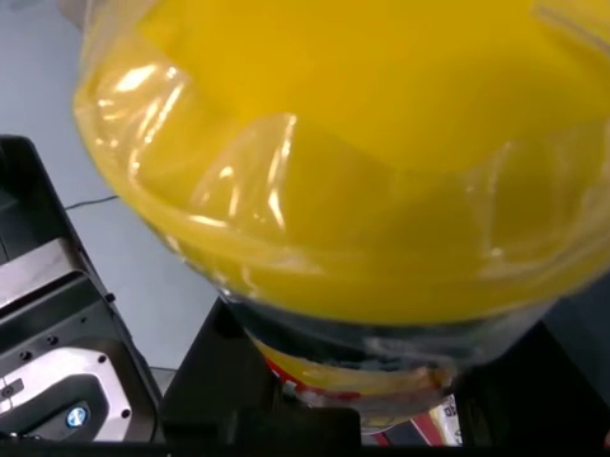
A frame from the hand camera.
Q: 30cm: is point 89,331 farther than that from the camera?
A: Yes.
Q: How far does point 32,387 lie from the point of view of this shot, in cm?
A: 39.2cm.
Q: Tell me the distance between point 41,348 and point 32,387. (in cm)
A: 3.9cm.
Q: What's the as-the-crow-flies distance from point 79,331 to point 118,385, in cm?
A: 8.1cm.
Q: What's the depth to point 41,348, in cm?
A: 41.7cm.
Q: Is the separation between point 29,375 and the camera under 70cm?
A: Yes.
